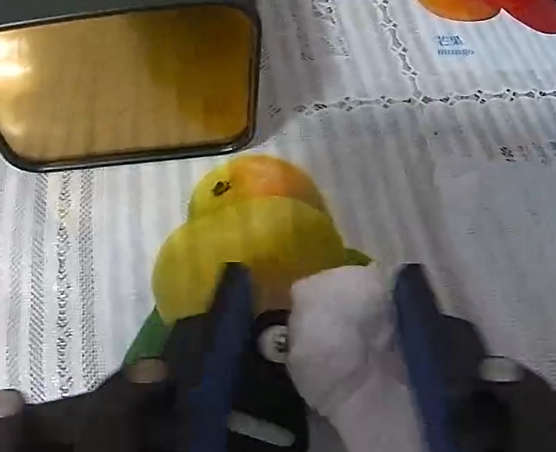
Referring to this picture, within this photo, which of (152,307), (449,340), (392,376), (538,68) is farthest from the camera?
(538,68)

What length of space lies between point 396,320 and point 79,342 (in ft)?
0.273

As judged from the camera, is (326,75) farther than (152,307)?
Yes

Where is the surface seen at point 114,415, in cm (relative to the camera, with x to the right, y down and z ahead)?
(-2.6, 3.1, 7.1)

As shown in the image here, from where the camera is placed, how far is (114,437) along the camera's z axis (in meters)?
0.067

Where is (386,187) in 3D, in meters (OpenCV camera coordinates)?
(0.034, -0.012, 0.151)

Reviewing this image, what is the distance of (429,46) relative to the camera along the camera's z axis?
0.588 feet

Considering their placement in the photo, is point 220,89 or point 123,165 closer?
point 220,89

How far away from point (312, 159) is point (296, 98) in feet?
0.080

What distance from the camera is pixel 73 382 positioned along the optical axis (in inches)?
4.73

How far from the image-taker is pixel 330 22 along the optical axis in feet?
0.590

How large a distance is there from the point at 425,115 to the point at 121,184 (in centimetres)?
10.5

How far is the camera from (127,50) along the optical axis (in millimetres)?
106

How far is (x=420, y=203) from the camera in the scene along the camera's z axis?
149 millimetres

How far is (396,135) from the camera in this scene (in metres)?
0.159

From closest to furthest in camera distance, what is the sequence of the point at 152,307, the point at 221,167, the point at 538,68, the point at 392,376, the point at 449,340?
the point at 449,340
the point at 392,376
the point at 152,307
the point at 221,167
the point at 538,68

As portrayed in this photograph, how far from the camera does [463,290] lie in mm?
138

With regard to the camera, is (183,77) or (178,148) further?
(178,148)

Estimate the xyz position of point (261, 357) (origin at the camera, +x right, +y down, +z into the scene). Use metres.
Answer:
(-0.004, 0.033, 0.121)

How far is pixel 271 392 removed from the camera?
12.0 centimetres

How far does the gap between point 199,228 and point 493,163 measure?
0.329ft

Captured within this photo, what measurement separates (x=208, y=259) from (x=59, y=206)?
5.0 cm

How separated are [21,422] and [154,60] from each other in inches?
3.31
